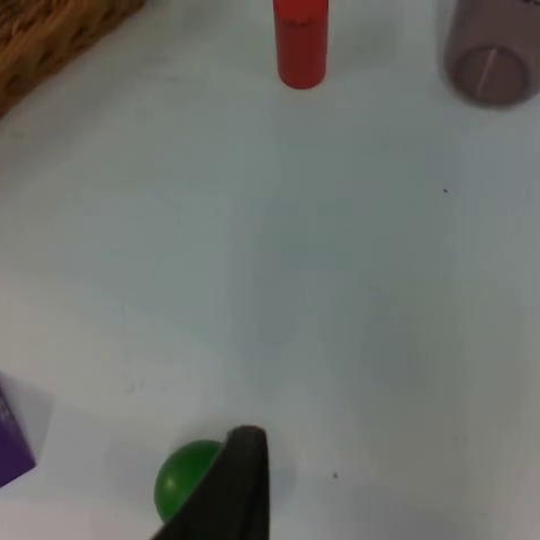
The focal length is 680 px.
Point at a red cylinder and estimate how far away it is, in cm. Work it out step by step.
Pixel: (302, 43)
Opposite edges: (277, 45), (327, 45)
Apparent size = 327 - 277 = 50 px
True size: about 2.8 cm
Depth = focal length * true size / apparent size = 680 * 2.8 / 50 = 38.1 cm
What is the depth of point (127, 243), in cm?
38.2
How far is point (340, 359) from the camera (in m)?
0.36
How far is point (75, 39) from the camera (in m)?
0.41
